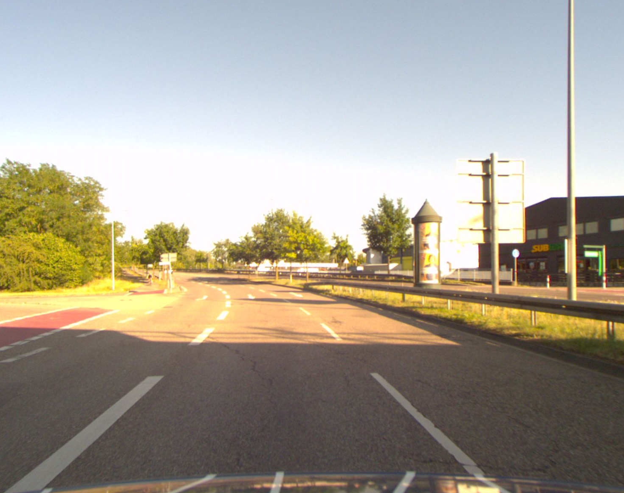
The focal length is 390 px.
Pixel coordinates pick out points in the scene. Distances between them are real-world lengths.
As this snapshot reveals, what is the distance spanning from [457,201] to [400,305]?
15.6 feet

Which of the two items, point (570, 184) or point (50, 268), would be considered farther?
point (50, 268)

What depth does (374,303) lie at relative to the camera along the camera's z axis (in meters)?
17.7

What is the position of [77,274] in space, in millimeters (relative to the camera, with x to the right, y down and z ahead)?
(-24343, 2927, 37753)

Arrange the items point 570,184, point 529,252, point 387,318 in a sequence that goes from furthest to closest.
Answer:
point 529,252 → point 387,318 → point 570,184

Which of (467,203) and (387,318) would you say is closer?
(387,318)

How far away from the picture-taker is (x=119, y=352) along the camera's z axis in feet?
27.2

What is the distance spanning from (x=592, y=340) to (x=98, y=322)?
14.5m

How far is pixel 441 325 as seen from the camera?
35.6 feet

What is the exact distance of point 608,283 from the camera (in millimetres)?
32475

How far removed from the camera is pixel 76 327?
1227 cm

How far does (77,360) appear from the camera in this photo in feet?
24.7

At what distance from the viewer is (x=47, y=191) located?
45.1m

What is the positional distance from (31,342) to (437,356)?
10073mm

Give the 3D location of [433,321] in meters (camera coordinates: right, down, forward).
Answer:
(3.47, 2.22, 11.52)

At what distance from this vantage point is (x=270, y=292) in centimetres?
3058

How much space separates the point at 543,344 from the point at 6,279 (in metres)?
40.1

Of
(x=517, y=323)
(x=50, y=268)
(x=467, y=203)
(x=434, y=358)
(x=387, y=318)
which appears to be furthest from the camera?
(x=50, y=268)

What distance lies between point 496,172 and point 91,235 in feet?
138

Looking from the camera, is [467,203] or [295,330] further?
[467,203]

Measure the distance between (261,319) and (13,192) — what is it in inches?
1744

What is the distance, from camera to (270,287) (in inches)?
1491

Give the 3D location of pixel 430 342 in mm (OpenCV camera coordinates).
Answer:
(2622, 2197, 8840)
